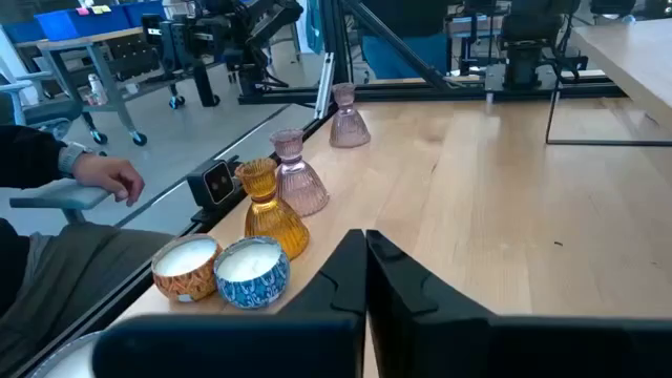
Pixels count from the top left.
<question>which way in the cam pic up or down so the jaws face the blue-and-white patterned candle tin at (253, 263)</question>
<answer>down</answer>
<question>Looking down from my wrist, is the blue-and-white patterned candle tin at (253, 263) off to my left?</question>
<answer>yes</answer>
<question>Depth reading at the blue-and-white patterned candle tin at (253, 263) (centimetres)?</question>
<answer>28.6</answer>
